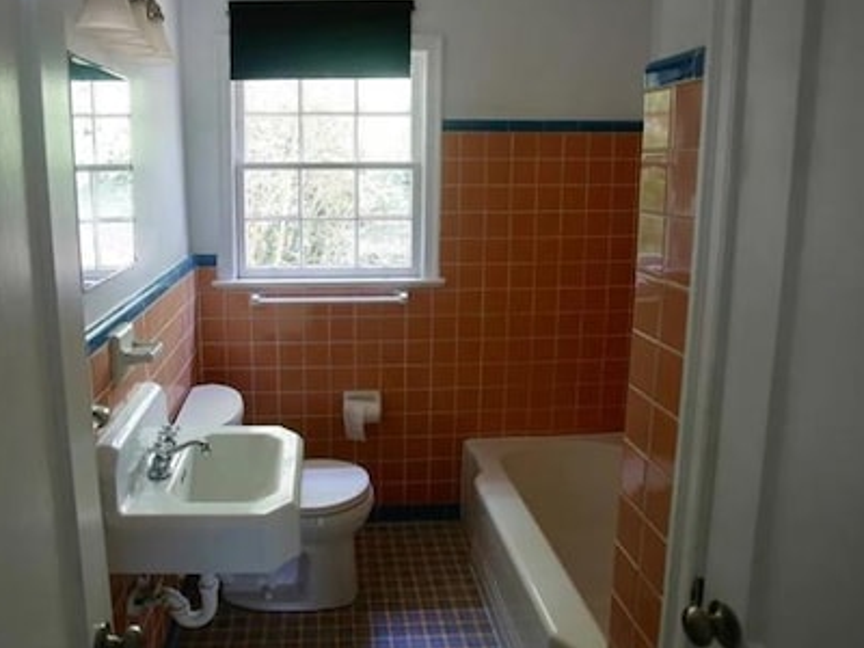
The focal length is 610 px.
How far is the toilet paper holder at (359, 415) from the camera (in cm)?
260.4
